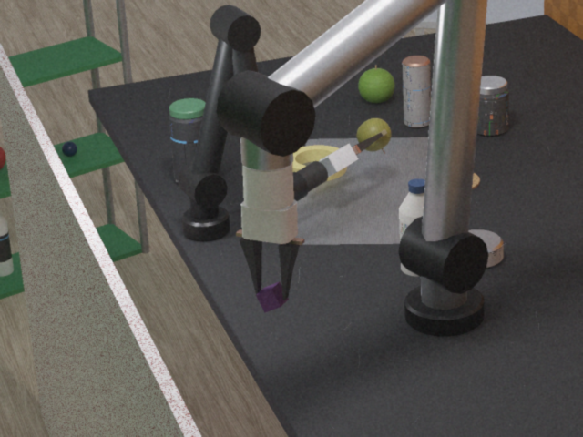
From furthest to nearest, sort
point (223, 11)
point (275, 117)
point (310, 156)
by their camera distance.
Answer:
point (310, 156) → point (223, 11) → point (275, 117)

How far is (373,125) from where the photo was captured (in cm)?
314.4

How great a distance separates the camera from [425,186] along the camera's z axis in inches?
104.61

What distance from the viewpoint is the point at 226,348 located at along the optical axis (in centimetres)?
423.5

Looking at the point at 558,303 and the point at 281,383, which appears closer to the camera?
the point at 281,383

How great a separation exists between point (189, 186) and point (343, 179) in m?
0.351

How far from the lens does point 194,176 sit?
3008mm

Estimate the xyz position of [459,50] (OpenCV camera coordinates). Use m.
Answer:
(0.242, -0.242, 2.550)

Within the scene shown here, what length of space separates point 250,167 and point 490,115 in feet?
3.404

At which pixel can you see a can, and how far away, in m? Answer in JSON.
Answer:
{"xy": [416, 91], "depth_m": 3.393}

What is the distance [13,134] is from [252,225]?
1186 millimetres

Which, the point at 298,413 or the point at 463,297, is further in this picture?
the point at 463,297

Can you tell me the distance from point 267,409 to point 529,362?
1.434 metres

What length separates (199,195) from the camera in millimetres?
3000

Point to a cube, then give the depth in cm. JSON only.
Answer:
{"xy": [271, 297], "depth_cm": 250.0}

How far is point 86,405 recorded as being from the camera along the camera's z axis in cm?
318.4

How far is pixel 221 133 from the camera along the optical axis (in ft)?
9.803

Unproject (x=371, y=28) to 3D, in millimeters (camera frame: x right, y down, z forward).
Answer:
(110, -261, 2438)

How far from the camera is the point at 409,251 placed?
2698mm
